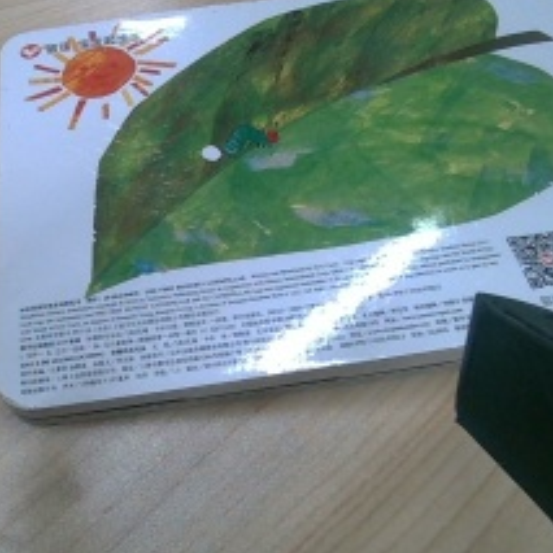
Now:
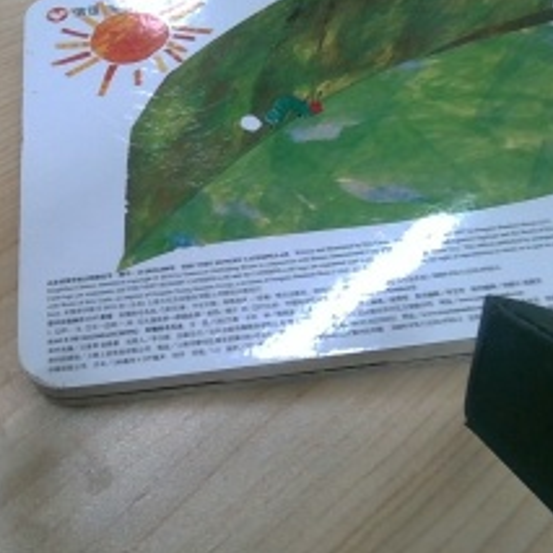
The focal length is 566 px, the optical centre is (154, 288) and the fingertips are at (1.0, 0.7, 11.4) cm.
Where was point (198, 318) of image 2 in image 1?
[160, 340]
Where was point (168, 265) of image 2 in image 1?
[132, 291]
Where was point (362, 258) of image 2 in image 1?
[313, 280]
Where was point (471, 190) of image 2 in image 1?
[415, 214]
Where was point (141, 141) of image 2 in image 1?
[108, 172]
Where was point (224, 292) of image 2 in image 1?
[184, 315]
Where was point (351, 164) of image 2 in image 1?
[305, 191]
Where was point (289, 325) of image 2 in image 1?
[245, 345]
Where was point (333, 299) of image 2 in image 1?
[286, 320]
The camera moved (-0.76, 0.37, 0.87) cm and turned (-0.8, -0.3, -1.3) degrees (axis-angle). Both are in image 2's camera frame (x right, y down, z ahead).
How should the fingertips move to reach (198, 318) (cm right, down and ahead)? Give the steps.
In image 1: (160, 340)
Lens distortion: small
Corrected for the turn = (160, 340) rotated by (0.8, 0.3, 1.3) degrees = (162, 332)
Disparity in x = 162 - 198 = -36 px
Pixels from centre = 162 - 154 = 8 px
Depth = (focal length × move right - pixels from centre × move ahead) / disparity = (566 × (-0.76) - 8 × 0.87) / (-36) = (-430.16 - 6.96) / (-36) = -437.12 / (-36) = 12.1 cm
Right of the camera = (x - centre x) × depth / focal length = (198 - 154) × 12.1 / 566 = 0.9 cm
Down from the camera = (y - centre y) × depth / focal length = (318 - 288) × 12.1 / 566 = 0.6 cm
Offset = (right, down, depth) - fingertips = (0.9, 0.6, 12.1) - (1.0, 0.7, 11.4) = (-0.1, -0.1, 0.7) cm
Between the fingers? maybe
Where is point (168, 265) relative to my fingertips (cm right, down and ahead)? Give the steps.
In image 1: (132, 291)
Lens distortion: small
Corrected for the turn = (132, 291) rotated by (0.8, 0.3, 1.3) degrees = (135, 283)
Disparity in x = 135 - 168 = -33 px
Pixels from centre = 135 - 154 = -19 px
Depth = (focal length × move right - pixels from centre × move ahead) / disparity = (566 × (-0.76) - (-19) × 0.87) / (-33) = (-430.16 - (-16.53)) / (-33) = -413.63 / (-33) = 12.5 cm
Right of the camera = (x - centre x) × depth / focal length = (168 - 154) × 12.5 / 566 = 0.3 cm
Down from the camera = (y - centre y) × depth / focal length = (265 - 288) × 12.5 / 566 = -0.5 cm
Offset = (right, down, depth) - fingertips = (0.3, -0.5, 12.5) - (1.0, 0.7, 11.4) = (-0.7, -1.2, 1.1) cm
Between the fingers? maybe
